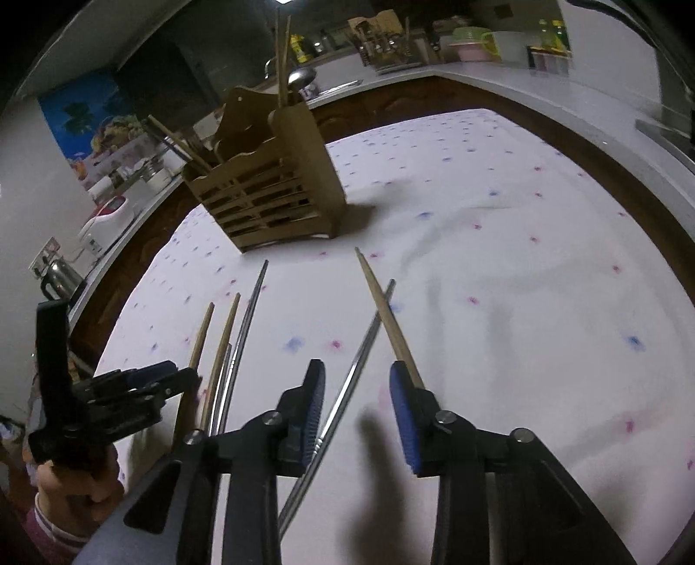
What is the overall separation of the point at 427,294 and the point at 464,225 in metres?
0.077

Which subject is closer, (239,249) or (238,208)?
(238,208)

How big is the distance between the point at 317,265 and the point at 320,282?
2.4cm

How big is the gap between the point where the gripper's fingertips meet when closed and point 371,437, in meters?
0.040

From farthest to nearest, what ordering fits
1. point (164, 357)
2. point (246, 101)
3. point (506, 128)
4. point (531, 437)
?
point (506, 128), point (164, 357), point (246, 101), point (531, 437)

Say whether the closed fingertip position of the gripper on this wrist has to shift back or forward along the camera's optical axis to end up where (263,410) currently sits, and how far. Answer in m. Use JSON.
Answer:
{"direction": "forward", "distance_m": 0.037}

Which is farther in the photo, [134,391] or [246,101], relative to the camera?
[246,101]

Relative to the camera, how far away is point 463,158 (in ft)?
0.911

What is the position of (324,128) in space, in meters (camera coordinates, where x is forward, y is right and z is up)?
(1.071, -0.133, 0.797)

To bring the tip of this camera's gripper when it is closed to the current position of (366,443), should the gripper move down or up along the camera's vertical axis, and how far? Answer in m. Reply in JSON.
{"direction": "down", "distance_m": 0.042}

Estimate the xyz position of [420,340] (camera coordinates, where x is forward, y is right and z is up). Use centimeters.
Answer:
(15.9, 4.1, -2.5)

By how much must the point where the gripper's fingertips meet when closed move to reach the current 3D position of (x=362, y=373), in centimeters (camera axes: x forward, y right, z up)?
(3.0, 0.4, -0.9)

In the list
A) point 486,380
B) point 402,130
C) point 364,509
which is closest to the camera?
point 364,509

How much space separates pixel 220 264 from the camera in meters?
0.325

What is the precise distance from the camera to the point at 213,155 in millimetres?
256

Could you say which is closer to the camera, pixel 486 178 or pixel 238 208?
pixel 486 178

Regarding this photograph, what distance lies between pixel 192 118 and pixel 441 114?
2.139m

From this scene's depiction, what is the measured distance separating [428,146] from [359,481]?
39.7 centimetres

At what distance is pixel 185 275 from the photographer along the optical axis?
353mm

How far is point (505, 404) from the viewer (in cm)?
11.5

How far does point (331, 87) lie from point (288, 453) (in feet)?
5.920

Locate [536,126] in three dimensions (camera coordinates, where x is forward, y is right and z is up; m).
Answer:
(0.314, 0.323, 0.304)

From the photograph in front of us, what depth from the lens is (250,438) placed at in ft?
0.229

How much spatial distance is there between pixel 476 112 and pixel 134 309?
0.747 metres

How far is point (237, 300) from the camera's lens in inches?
10.07

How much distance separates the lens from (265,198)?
0.795ft

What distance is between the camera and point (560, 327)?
0.124 metres
